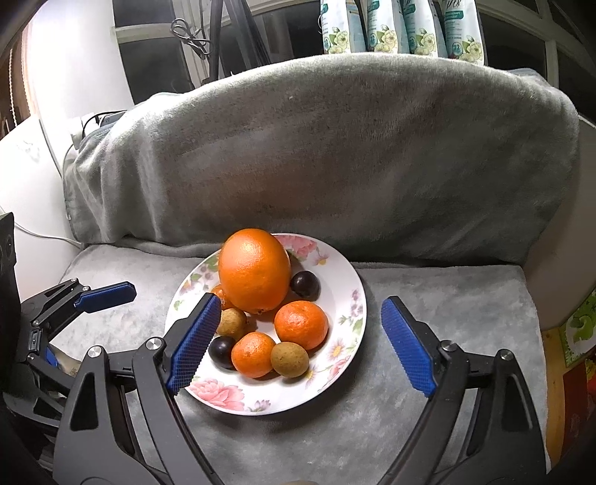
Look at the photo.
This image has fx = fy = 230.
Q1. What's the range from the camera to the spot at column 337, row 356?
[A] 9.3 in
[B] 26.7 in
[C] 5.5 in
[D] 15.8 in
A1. C

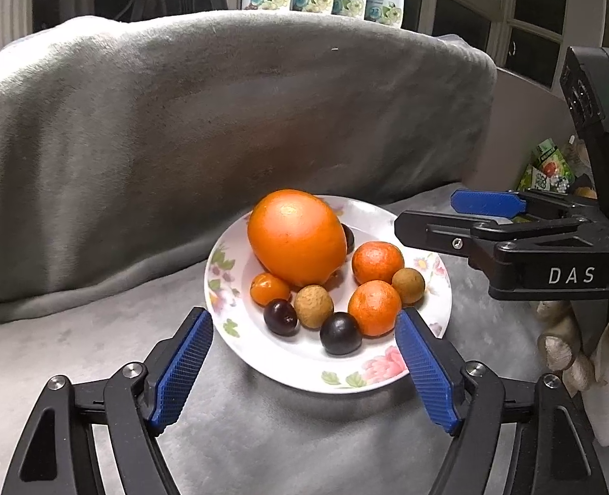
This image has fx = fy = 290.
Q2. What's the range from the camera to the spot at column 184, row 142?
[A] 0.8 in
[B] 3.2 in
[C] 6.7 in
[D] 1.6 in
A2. C

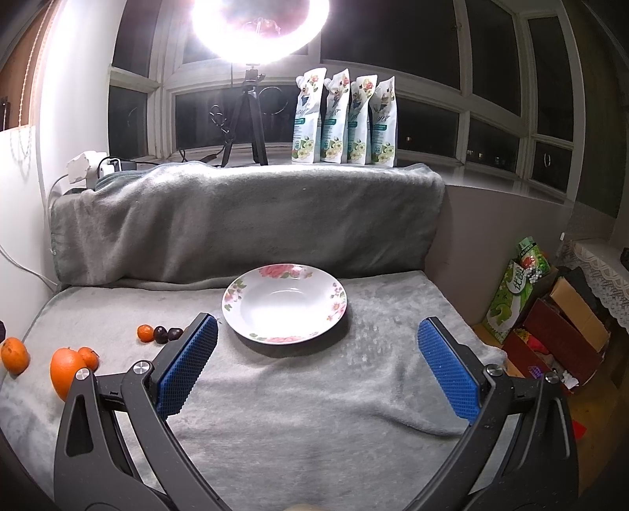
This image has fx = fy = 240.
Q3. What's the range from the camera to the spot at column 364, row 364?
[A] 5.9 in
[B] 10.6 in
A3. B

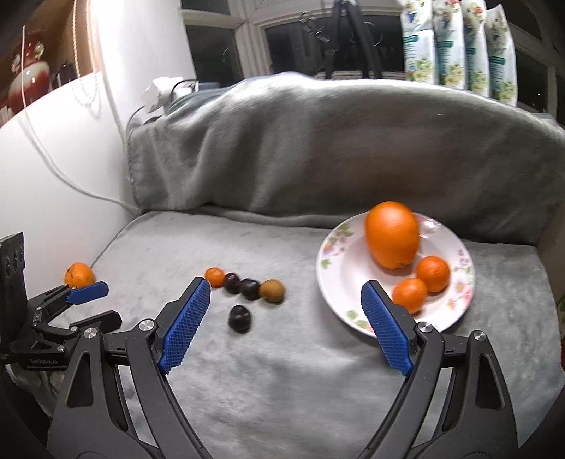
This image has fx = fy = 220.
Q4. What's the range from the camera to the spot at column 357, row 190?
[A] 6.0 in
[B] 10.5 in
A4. B

